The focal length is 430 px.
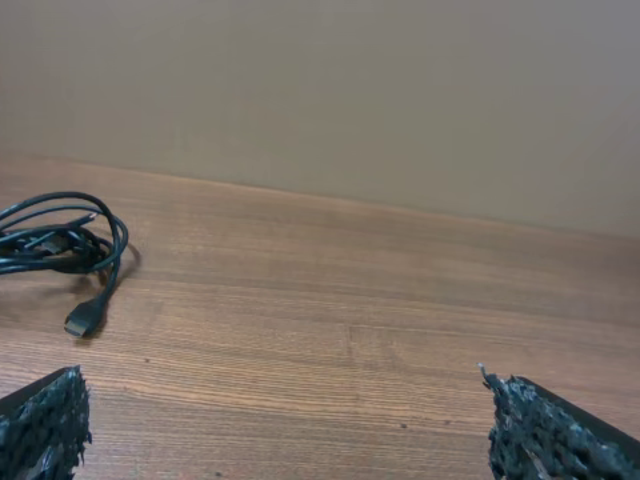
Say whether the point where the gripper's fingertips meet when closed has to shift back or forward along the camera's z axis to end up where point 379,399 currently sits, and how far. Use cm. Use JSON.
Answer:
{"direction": "forward", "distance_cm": 22.6}

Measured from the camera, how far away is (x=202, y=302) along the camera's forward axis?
1.241 feet

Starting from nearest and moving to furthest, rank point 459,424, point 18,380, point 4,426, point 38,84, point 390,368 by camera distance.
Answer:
point 4,426
point 18,380
point 459,424
point 390,368
point 38,84

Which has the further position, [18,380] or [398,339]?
[398,339]

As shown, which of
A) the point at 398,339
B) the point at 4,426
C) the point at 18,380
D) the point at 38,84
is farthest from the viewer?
the point at 38,84

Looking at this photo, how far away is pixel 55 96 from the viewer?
0.545 meters

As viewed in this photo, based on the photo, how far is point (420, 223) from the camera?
0.606 metres

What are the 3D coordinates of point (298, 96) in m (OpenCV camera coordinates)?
(-0.029, -0.188, 0.567)

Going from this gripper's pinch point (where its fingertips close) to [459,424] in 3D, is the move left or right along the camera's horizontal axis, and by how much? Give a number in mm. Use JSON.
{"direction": "right", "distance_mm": 106}

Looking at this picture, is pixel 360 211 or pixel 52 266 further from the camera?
pixel 360 211

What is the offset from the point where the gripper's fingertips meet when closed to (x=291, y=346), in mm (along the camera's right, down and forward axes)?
(-18, 53, 258)

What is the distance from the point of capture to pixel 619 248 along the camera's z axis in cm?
65.7

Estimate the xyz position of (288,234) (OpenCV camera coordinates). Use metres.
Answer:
(-0.038, -0.007, 0.513)

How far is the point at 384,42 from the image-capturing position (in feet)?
1.772

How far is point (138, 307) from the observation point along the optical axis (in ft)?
1.175

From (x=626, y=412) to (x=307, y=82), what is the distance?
47.7 centimetres

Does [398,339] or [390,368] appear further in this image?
[398,339]

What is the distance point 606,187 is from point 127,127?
0.697 m

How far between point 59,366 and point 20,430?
262 mm

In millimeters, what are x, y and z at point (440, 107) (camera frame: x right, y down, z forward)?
(160, -177, 585)

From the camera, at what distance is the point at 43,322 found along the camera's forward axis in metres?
0.323

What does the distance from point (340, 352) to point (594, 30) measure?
515mm

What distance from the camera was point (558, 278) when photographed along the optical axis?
54.0 centimetres

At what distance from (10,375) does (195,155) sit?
384 mm

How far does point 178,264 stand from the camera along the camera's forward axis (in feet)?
1.384

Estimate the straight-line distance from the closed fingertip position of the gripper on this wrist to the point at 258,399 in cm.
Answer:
22.3

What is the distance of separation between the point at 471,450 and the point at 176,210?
396 mm
